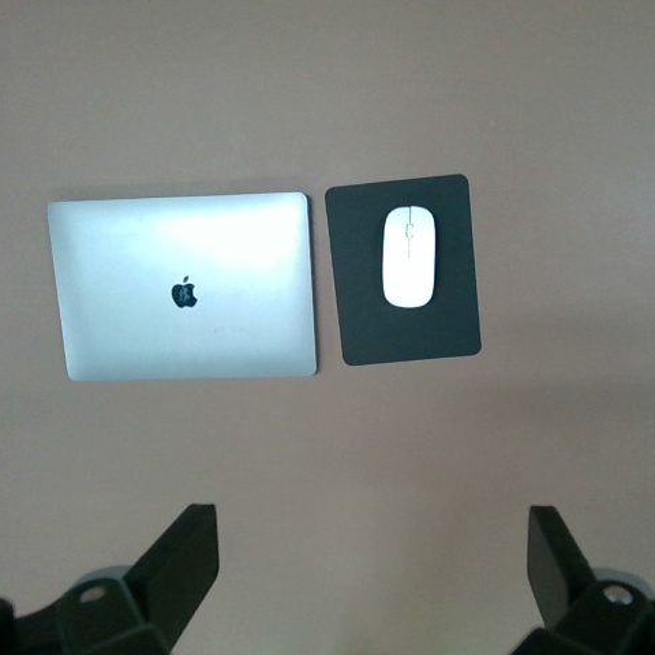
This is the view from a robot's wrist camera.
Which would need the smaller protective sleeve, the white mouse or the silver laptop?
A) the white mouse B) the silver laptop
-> A) the white mouse
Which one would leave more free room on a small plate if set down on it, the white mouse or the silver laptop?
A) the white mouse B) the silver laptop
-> A) the white mouse
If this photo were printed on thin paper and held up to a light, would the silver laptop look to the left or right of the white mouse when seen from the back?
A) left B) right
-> B) right
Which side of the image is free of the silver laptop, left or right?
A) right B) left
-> A) right
